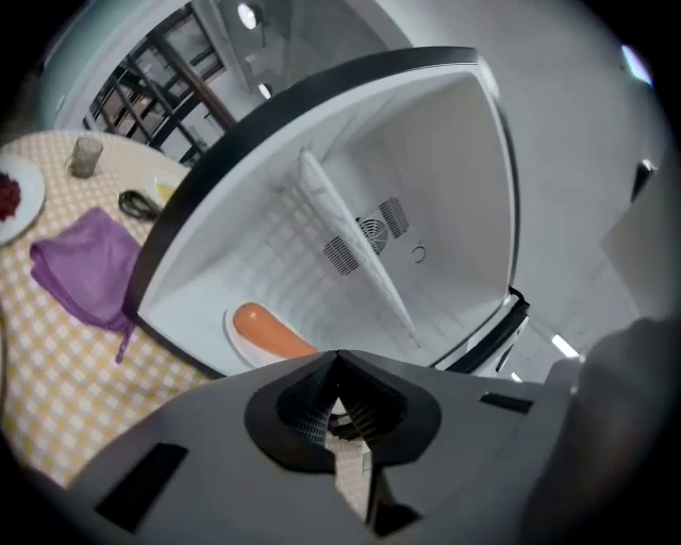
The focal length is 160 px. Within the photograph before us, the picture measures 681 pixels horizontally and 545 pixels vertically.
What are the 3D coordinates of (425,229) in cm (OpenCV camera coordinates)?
(19.5, -9.8, 33.5)

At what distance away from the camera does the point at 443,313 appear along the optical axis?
0.921 feet

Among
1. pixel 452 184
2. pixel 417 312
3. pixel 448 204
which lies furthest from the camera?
pixel 417 312

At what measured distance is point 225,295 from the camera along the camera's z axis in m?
0.216

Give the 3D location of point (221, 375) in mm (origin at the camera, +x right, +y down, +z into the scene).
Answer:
(-140, 123, 147)

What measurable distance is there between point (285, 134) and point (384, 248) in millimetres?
290

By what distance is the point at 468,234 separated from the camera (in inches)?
9.25

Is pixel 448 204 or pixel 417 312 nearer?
pixel 448 204

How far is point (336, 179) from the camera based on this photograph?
0.248m

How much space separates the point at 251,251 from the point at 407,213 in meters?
0.315

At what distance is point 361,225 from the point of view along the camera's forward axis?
295 millimetres

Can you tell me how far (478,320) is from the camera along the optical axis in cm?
22.8

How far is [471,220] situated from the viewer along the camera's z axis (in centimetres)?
20.7

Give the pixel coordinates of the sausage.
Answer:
(270,332)

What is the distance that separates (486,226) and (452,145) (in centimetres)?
12.6

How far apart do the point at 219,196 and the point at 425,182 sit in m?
0.302

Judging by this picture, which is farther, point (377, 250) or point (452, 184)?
point (377, 250)

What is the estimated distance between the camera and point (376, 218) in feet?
0.976
